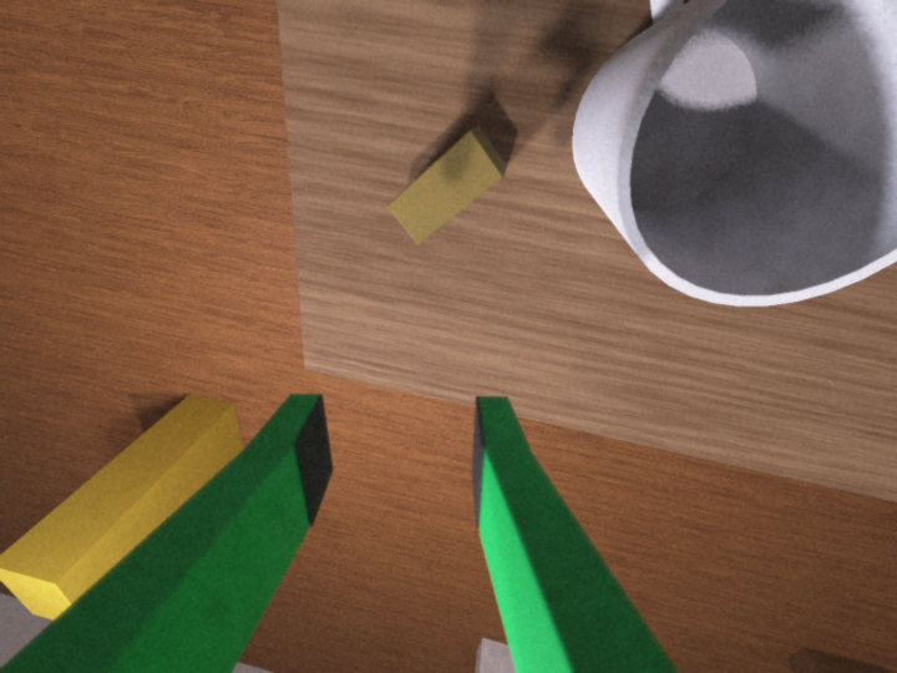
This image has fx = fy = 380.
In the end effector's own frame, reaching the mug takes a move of 14.3 centimetres to the right, 6.5 centimetres up and 11.2 centimetres forward.
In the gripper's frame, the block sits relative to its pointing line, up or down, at 4.9 centimetres up.
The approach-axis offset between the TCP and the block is 10.9 centimetres.
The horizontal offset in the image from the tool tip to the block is 1.2 centimetres to the right.
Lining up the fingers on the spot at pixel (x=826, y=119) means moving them 13.6 centimetres to the right and 7.2 centimetres up.
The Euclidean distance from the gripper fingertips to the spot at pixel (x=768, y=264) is 12.0 centimetres.
